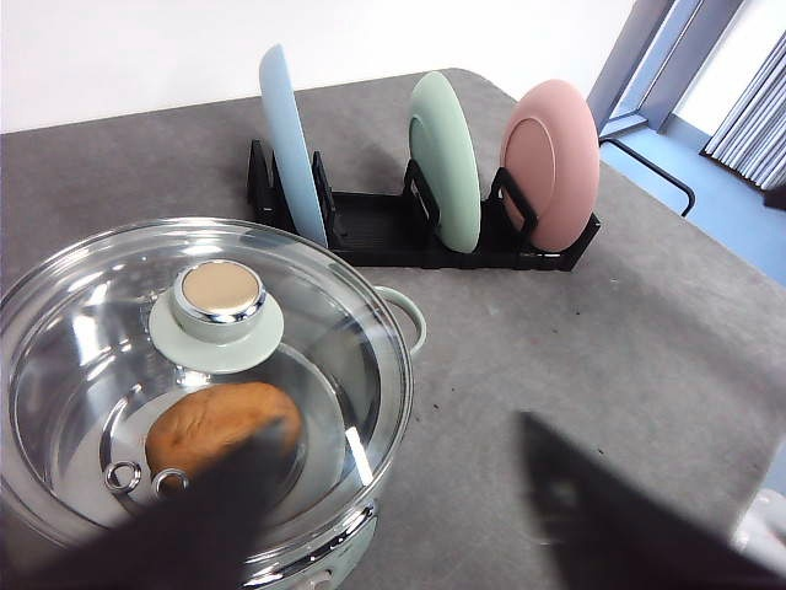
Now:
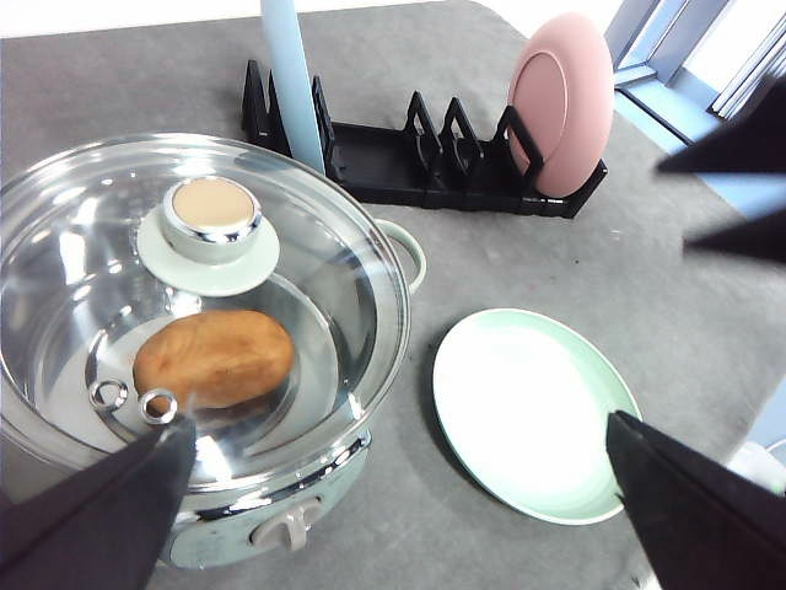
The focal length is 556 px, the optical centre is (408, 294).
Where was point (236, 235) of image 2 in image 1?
[242, 314]
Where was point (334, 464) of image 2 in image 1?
[345, 533]
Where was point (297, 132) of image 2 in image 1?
[299, 205]
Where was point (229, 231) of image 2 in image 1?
[235, 312]
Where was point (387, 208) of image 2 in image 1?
[389, 270]
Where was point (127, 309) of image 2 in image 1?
[138, 386]
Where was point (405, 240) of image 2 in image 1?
[404, 303]
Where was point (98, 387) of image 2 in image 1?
[113, 469]
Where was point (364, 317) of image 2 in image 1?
[368, 382]
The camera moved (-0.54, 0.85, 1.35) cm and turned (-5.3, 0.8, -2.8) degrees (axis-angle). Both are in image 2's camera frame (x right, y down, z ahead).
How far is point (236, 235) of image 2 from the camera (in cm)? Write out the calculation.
In image 1: (242, 314)
Lens distortion: small
Corrected for the turn = (242, 314) rotated by (5.3, -0.8, 2.8) degrees = (234, 254)
Shift in y = 254 - 235 = 19 px
Pixels from centre = 254 - 294 = -40 px
Depth = (focal length * move down - pixels from centre * move ahead) / shift = (556 * 0.85 - (-40) * 1.35) / 19 = (472.6 - (-54)) / 19 = 526.6 / 19 = 27.7 cm
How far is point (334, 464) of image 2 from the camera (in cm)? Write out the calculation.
In image 1: (345, 533)
Lens distortion: small
Corrected for the turn = (345, 533) rotated by (5.3, -0.8, 2.8) degrees = (329, 471)
Shift in y = 471 - 464 = 7 px, too small to triangulate
Depth ~ 29.0 cm
